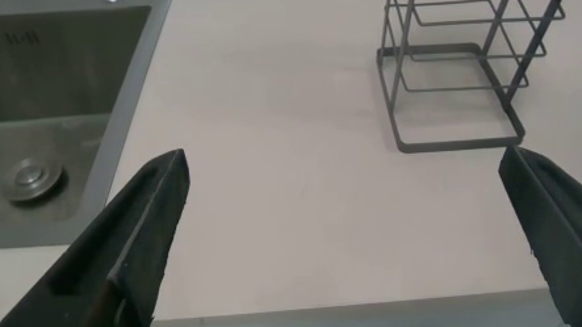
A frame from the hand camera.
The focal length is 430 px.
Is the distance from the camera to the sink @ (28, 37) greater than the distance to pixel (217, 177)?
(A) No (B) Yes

(B)

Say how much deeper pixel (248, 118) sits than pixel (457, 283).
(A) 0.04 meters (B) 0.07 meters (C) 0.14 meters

(C)

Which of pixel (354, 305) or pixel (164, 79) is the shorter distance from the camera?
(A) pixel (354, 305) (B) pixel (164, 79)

(A)

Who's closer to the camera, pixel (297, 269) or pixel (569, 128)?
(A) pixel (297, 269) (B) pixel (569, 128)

(A)

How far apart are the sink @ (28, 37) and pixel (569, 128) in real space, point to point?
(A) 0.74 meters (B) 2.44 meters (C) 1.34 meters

(A)

